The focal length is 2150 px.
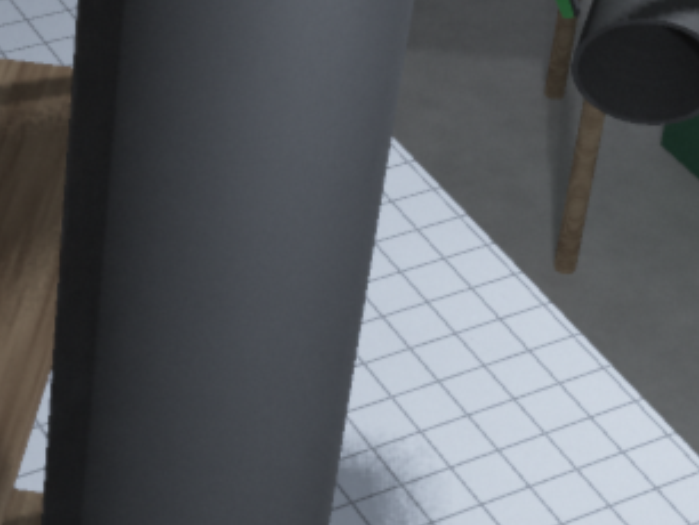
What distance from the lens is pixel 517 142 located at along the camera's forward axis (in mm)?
2872

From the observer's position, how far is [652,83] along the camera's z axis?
3.269ft

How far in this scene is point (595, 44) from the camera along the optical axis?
98.9cm

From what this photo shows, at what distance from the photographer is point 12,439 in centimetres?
75.6

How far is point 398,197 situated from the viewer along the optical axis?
4.415 feet

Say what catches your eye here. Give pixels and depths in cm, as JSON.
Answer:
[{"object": "cup", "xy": [647, 55], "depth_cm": 100.4}]
